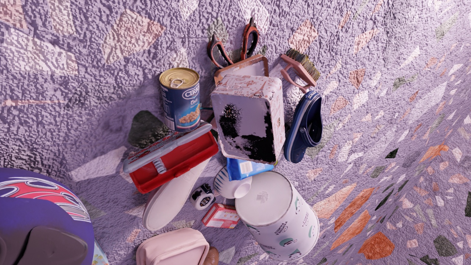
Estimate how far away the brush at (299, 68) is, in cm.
86.1
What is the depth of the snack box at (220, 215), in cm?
108.5
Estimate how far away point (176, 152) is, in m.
0.670
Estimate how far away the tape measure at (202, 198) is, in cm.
94.7
